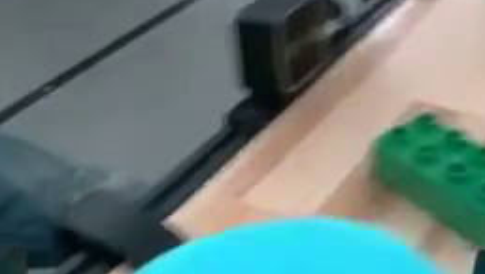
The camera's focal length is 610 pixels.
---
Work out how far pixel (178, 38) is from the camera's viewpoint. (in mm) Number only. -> 2452
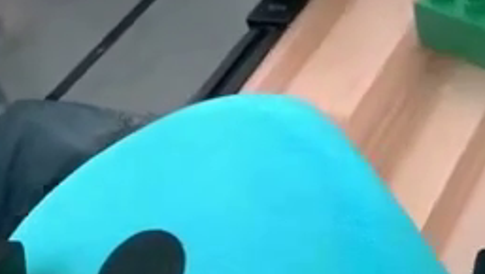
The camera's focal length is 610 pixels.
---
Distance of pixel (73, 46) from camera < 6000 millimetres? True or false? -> True.
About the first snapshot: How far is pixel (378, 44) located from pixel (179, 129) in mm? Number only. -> 1556
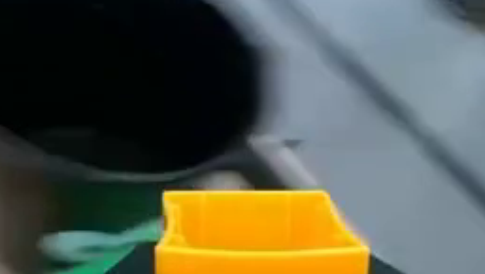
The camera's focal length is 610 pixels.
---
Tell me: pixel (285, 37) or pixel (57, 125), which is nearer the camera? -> pixel (57, 125)
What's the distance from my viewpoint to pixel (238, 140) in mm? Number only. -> 248
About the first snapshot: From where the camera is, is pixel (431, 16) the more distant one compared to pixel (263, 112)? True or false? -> True.
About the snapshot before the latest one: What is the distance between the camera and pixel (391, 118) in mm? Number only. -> 225
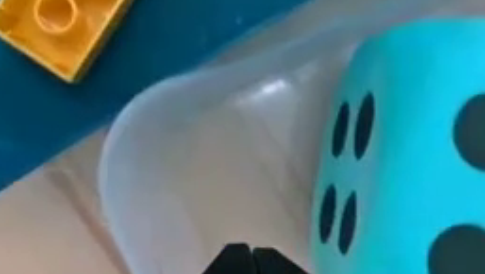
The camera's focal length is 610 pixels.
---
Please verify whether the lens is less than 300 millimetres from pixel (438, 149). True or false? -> True.
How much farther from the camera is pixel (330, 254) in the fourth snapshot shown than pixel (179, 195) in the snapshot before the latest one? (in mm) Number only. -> 54
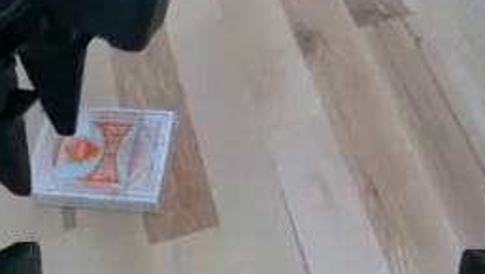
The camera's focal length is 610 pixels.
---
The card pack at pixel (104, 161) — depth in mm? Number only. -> 392
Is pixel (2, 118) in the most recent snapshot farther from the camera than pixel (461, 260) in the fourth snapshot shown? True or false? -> True.
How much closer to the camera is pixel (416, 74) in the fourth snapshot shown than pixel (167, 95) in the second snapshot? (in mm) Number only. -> 1735
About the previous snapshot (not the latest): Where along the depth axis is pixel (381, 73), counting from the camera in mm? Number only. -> 157
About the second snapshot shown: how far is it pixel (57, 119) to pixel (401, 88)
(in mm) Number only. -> 537
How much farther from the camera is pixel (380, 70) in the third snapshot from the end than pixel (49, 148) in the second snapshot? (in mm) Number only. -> 1493
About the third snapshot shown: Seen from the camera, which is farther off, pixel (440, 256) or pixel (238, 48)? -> pixel (440, 256)
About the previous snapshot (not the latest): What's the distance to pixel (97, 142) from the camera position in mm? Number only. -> 215
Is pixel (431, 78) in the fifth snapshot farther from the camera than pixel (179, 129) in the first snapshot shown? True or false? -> False.
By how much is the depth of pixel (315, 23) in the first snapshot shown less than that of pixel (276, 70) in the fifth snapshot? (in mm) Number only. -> 99
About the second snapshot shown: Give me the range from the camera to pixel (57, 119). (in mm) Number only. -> 697
